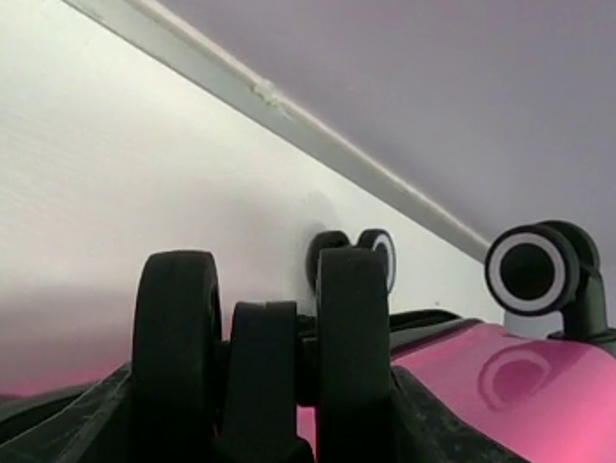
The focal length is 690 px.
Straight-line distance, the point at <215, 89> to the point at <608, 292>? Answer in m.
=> 0.62 metres
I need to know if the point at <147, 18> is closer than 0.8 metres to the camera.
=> yep
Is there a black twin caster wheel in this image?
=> yep
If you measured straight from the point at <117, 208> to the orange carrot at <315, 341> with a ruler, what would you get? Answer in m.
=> no orange carrot in this image
